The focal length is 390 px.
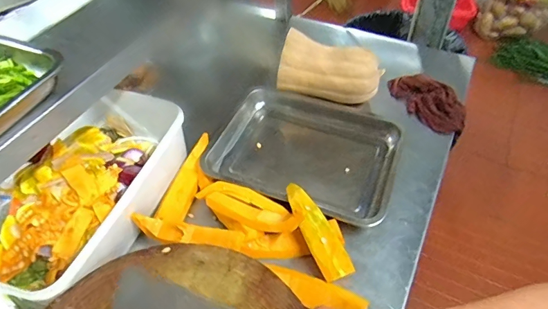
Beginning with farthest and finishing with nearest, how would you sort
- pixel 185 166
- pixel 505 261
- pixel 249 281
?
pixel 505 261 → pixel 185 166 → pixel 249 281

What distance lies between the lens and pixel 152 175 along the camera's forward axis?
0.70 meters

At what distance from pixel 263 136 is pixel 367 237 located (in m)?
0.32

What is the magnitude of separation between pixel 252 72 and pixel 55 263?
0.71 m

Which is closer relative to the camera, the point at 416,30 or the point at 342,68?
the point at 342,68

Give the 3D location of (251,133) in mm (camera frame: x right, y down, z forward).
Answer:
(-48, -47, 857)

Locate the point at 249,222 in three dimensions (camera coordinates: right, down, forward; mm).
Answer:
(-39, 111, 644)

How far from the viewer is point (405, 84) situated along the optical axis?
2.960 feet

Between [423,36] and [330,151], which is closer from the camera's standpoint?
[330,151]

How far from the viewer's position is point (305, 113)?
861mm

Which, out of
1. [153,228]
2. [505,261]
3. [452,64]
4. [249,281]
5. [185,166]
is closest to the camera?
[249,281]

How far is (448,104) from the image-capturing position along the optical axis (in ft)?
2.78

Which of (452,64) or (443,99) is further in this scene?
(452,64)

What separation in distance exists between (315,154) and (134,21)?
520 millimetres

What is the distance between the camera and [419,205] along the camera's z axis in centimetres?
69.4

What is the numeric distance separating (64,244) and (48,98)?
229 millimetres

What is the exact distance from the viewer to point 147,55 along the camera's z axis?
0.94 meters

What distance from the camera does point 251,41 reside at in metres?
1.10

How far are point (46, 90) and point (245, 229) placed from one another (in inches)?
14.27

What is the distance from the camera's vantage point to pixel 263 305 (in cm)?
50.8

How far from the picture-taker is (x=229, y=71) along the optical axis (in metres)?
1.09

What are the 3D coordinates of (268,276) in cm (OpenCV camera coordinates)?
(-0.6, 16.3, 53.2)

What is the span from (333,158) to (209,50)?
1.528ft
